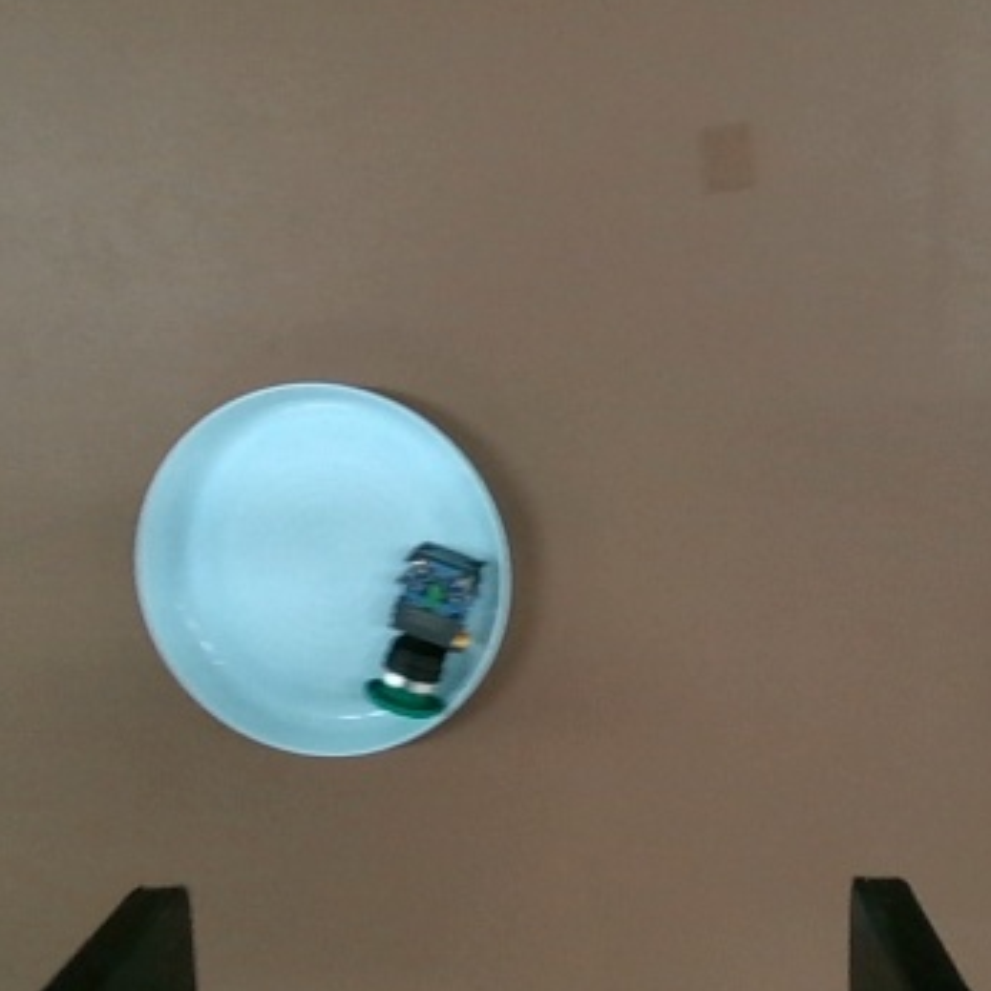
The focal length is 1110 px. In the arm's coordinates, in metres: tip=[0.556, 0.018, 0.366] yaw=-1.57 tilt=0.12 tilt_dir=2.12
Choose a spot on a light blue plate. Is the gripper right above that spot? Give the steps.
Light blue plate: at (287, 511)
Going straight down, the gripper lands at: (656, 495)
Error right in the image ≈ -0.182 m
Error up in the image ≈ -0.007 m
Image right, in the arm's axes = (cos(yaw), sin(yaw)) = (cos(-1.57), sin(-1.57)) = (0.001, -1.000)
Image up, in the arm's axes = (-sin(yaw), cos(yaw)) = (1.000, 0.001)
Move = error right × image right + error up × image up = -0.182 × (0.001, -1.000) + (-0.007) × (1.000, 0.001) = (-0.007, 0.182) m
Target = tip + move = (0.556, 0.018) + (-0.007, 0.182) = (0.549, 0.200) m
Distance to move = √((-0.007)² + 0.182²) = 0.182 m
Lined up (within 0.02 m)? 0.182 ≥ 0.02, so no
